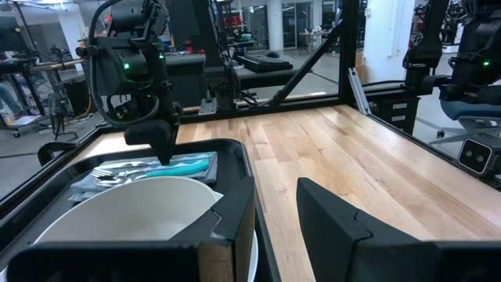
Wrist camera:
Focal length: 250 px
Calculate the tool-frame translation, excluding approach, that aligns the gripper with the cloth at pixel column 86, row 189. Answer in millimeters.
left by 294mm / down by 163mm
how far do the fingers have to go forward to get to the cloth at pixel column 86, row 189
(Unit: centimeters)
around 27.8cm
